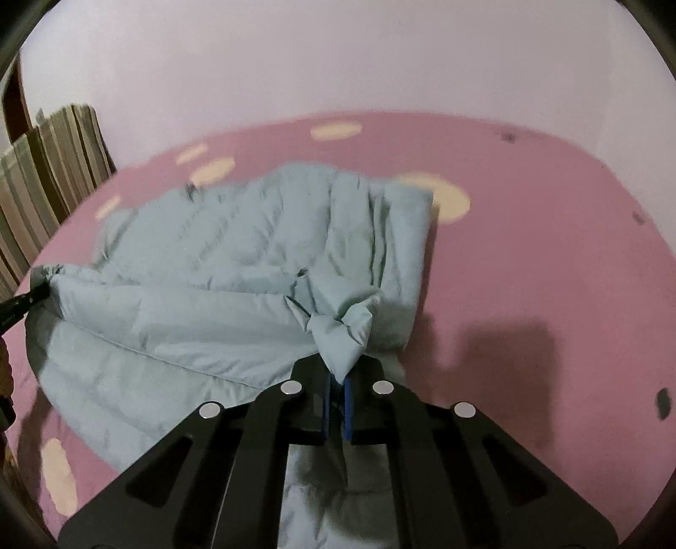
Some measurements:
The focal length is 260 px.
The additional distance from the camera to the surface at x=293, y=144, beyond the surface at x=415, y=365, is 27.2 cm.
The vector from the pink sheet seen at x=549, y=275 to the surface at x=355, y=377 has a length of 22.3 cm.
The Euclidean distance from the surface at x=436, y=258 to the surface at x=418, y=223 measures 3.5 cm.
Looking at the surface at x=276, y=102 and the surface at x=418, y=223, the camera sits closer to the surface at x=418, y=223.
